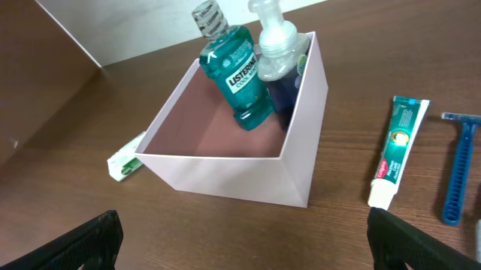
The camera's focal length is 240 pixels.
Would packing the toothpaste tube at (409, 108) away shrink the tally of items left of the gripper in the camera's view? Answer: no
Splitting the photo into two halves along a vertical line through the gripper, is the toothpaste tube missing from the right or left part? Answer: left
